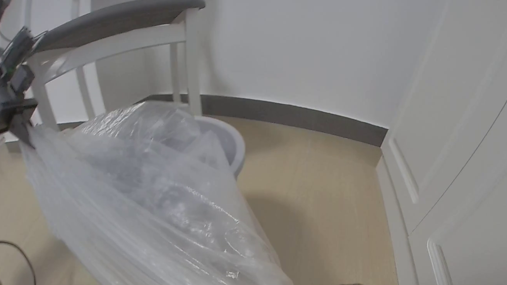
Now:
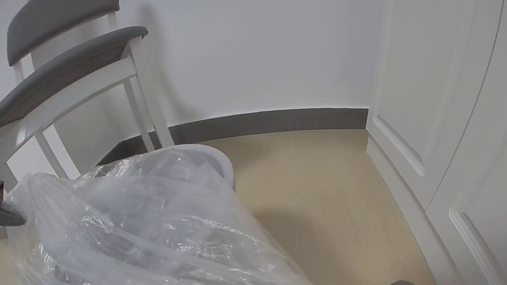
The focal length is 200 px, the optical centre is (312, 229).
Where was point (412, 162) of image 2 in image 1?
[409, 188]
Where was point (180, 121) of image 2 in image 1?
[212, 92]
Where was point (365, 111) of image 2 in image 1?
[384, 131]
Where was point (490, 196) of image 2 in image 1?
[464, 235]
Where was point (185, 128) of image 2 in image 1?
[215, 100]
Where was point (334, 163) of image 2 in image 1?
[342, 171]
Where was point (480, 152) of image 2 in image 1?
[467, 193]
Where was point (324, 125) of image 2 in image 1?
[345, 133]
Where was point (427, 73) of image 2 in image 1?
[444, 111]
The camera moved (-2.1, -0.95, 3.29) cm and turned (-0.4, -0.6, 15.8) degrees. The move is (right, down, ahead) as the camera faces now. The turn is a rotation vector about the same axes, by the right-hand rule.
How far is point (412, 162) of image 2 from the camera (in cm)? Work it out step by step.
In image 1: (409, 188)
Lens distortion: too large to triangulate
Depth ≈ 39.4 cm
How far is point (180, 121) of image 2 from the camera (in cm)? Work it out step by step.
In image 1: (212, 92)
Lens distortion: too large to triangulate
Depth ≈ 68.7 cm
